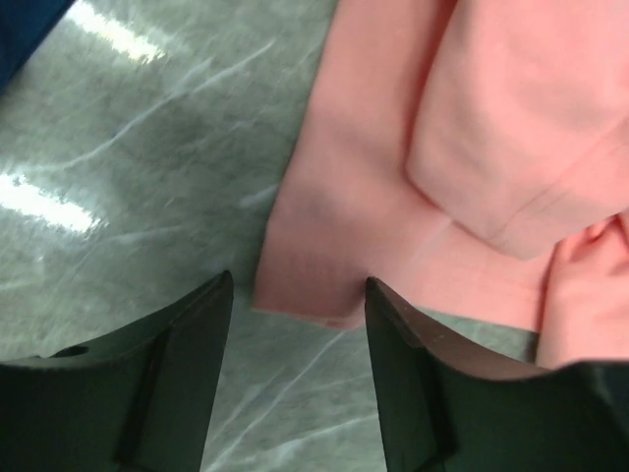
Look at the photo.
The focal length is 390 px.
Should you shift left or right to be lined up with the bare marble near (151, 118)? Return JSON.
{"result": "left"}

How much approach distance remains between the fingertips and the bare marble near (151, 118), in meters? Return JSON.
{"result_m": 0.028}

